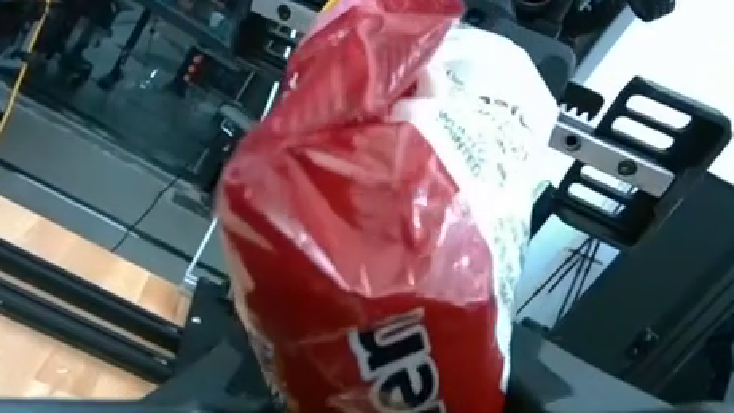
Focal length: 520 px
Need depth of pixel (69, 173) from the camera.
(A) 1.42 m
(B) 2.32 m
(B) 2.32 m
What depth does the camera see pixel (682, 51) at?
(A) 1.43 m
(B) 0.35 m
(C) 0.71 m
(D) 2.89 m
(D) 2.89 m
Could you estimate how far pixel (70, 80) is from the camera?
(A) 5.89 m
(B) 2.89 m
(B) 2.89 m
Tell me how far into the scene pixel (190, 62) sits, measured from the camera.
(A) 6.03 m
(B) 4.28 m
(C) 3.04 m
(C) 3.04 m
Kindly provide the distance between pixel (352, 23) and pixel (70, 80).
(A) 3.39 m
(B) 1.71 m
(A) 3.39 m
